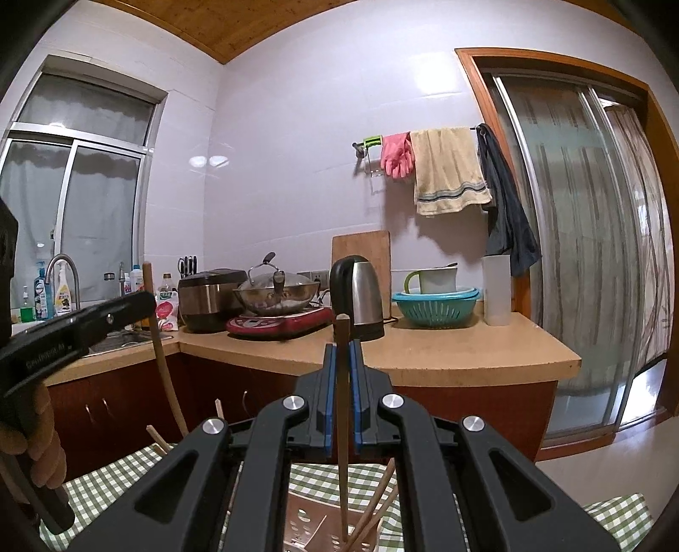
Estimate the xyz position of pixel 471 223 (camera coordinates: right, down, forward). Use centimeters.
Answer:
(51.2, -24.7, 90.8)

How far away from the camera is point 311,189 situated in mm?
1182

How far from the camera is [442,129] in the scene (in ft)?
2.745

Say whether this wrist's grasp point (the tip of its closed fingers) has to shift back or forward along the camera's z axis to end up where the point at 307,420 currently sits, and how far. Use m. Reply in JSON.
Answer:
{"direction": "back", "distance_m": 0.053}

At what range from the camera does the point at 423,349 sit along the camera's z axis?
568 millimetres

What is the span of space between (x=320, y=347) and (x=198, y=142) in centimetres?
169.5

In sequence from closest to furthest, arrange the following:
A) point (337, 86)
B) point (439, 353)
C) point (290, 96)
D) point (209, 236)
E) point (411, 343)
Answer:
point (439, 353) → point (411, 343) → point (337, 86) → point (290, 96) → point (209, 236)

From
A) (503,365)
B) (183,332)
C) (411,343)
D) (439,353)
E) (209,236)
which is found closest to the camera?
(503,365)

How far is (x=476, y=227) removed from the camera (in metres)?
0.902

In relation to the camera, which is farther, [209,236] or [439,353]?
[209,236]

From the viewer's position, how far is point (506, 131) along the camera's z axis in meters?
0.876

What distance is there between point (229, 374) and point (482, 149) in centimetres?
118.2

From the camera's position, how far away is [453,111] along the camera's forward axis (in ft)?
2.910

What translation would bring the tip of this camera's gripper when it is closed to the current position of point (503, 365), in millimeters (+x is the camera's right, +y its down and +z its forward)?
(295, 107, 261)

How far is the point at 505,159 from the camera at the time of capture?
0.747 metres

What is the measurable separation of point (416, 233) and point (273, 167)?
833 millimetres

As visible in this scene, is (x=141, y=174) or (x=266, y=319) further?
(x=141, y=174)

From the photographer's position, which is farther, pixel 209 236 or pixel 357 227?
pixel 209 236

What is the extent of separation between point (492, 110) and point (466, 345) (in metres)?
1.003

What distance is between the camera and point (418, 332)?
2.410 feet

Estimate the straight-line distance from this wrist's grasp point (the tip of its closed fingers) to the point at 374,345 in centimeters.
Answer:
52.9

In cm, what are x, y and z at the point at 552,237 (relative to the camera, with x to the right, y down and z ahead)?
(106.0, -24.4, 96.9)

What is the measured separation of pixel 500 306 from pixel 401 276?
0.421 m

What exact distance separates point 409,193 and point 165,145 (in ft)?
4.898

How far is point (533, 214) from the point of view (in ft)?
2.872

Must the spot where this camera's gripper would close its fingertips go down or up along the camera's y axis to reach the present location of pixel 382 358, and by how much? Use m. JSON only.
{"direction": "down", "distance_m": 0.117}

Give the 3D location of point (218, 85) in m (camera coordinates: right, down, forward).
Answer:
(-1.017, -1.673, 1.495)
